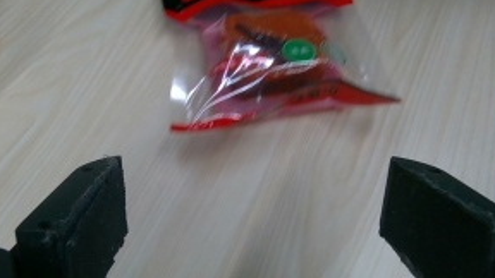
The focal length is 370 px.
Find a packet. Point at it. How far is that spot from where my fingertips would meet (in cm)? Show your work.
Where the fingertips would meet: pixel (253, 181), depth ≈ 11.4 cm
Packet: pixel (284, 59), depth ≈ 18.7 cm
Forward = object depth − fingertip depth = 18.7 − 11.4 = 7.3 cm
Right of the fingertips ≈ 2.2 cm
Down from the fingertips ≈ -5.6 cm
Distance = √(forward² + right² + down²) = √(7.3² + 2.2² + (-5.6)²) = 9.5 cm
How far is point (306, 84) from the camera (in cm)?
18.5
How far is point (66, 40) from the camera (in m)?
0.229
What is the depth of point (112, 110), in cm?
20.3
